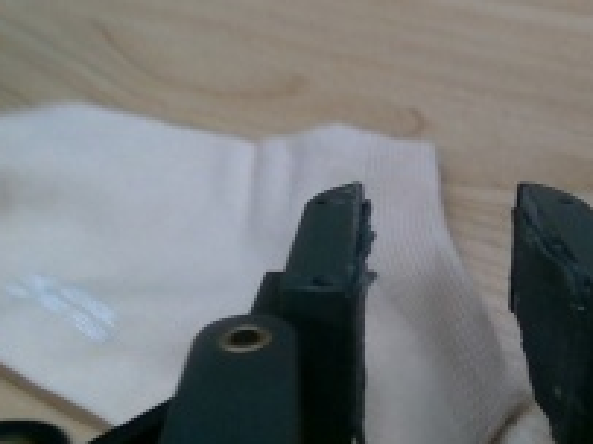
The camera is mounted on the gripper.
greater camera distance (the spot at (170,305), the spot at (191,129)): spot at (191,129)
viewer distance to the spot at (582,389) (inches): 2.7
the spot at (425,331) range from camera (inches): 5.1
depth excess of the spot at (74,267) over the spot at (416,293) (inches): 1.6
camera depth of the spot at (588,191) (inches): 5.3
